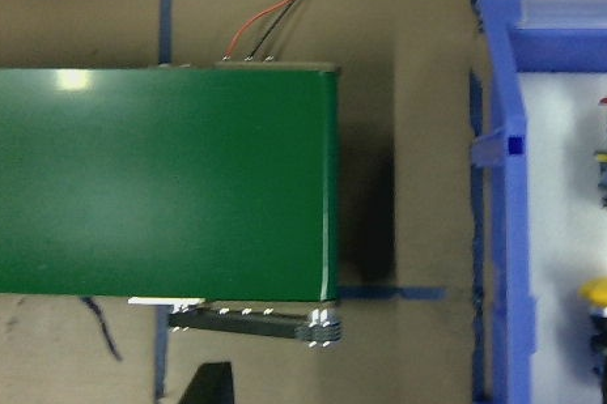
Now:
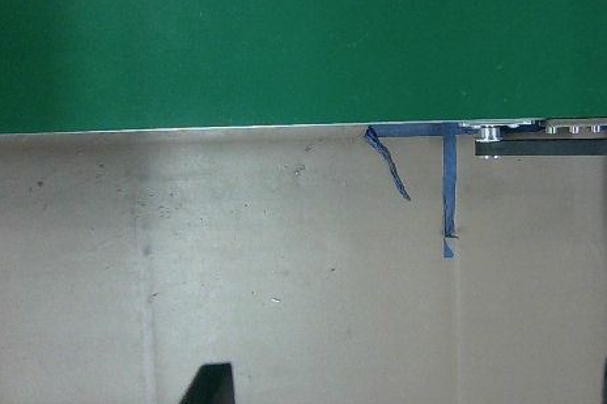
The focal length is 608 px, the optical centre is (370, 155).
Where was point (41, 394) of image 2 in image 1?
out of view
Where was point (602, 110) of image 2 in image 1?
[269, 294]
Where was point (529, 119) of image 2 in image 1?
[198, 300]
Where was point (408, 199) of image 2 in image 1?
[120, 359]
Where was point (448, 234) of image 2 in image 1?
[158, 398]
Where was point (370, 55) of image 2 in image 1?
[42, 228]
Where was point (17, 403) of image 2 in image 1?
out of view
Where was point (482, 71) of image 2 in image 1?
[152, 249]
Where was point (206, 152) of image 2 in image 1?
out of view
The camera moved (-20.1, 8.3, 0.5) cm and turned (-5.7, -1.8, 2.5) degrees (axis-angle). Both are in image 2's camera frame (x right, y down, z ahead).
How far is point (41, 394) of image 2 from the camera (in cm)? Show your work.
Same point in image 1: out of view, so can't triangulate
Depth ≈ 51.1 cm
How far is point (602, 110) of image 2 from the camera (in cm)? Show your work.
Same point in image 1: (269, 294)
Lens distortion: small
With the camera's turn undone = (269, 294) rotated by (5.7, 1.8, -2.5) degrees = (295, 235)
Parallax in x = 295 - 602 = -307 px
Pixels from centre = 295 - 370 = -75 px
Depth = (focal length · move right - pixels from centre · move ahead) / parallax = (608 · (-20.1) - (-75) · 0.5) / (-307) = (-12220.8 - (-37.5)) / (-307) = -12183.3 / (-307) = 39.7 cm
